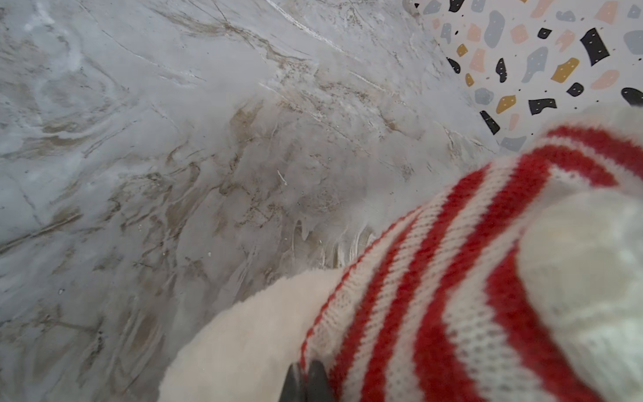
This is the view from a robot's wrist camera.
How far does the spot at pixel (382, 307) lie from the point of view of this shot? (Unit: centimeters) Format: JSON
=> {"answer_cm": 8.9}
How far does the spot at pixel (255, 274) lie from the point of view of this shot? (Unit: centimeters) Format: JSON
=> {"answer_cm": 26.7}
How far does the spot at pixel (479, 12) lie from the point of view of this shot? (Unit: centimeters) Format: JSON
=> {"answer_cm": 64.3}
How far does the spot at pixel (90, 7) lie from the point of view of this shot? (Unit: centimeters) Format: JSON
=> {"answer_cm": 28.4}
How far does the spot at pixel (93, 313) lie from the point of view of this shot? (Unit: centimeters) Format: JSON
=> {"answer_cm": 19.8}
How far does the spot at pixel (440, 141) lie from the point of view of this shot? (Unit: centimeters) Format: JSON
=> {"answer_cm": 50.6}
